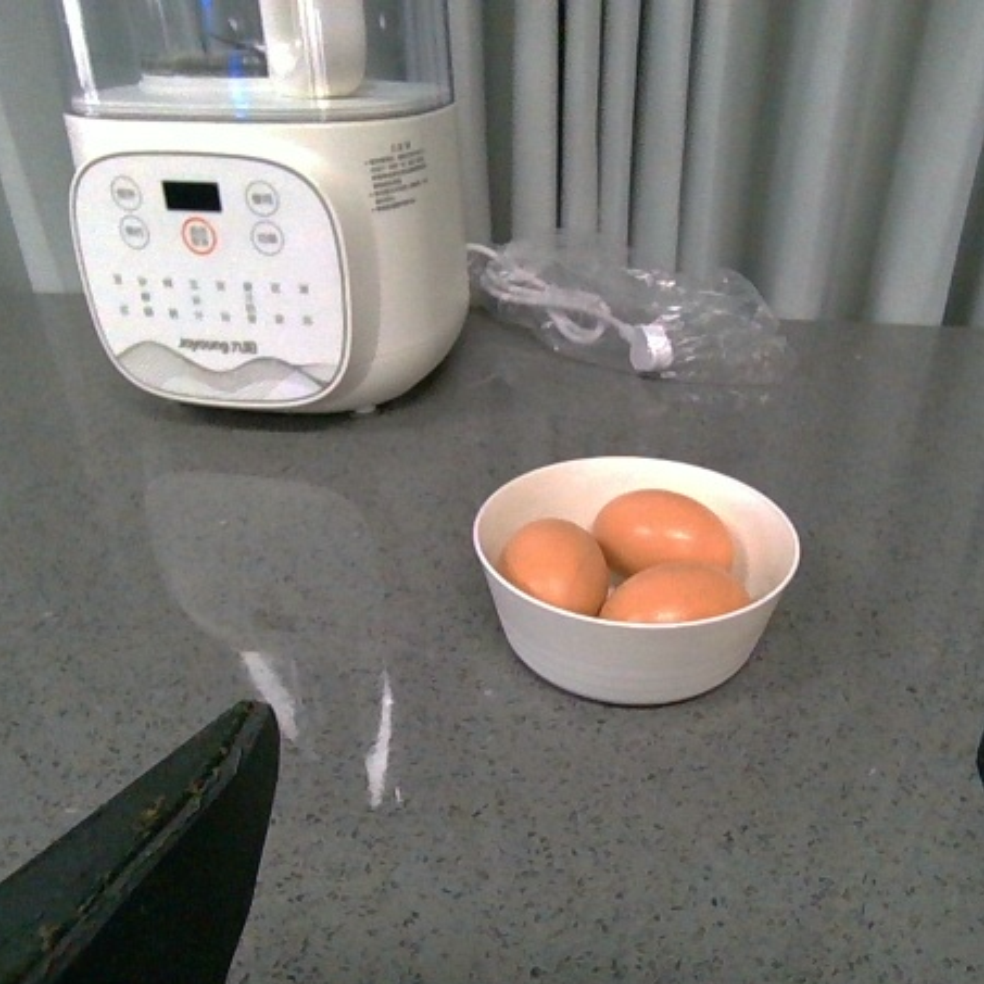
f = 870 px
How far ahead, along the approach direction, is the top egg at 650,526 from the gripper fingers? Report lengths in cm.
Answer: 22.0 cm
How far ahead, along the approach direction, is the smooth brown egg at 552,559 from the gripper fingers? Report lengths in cm.
Answer: 19.0 cm
How far ahead, along the approach direction, is the white kitchen appliance at 268,207 from the gripper fingers? Report lengths in cm.
Answer: 37.0 cm
How far ahead, along the approach direction, is the white bowl at 631,663 from the gripper fingers? Report lengths in cm.
Answer: 14.9 cm
side-to-side offset of the smooth brown egg at 552,559 from fingertips
Report lengths in cm.
Answer: left by 0.5 cm
In order to align with the top egg at 650,526, should the arm translate left or right?
Answer: right
Sideways adjustment for the white bowl at 631,663? Report lengths in cm.
Answer: right by 2.0 cm
